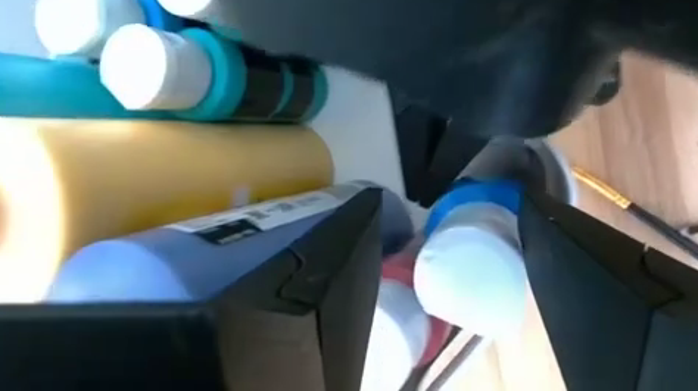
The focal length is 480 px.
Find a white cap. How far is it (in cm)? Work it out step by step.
Pixel: (156, 69)
Edges: (156, 30), (156, 109)
Apparent size = 109 - 30 = 79 px
Physical size ≈ 2.5 cm
Distance = focal length × physical size / apparent size = 480 × 2.5 / 79 = 15.2 cm
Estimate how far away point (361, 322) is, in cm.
8.4
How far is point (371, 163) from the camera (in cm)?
22.6
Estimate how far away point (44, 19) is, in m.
0.156
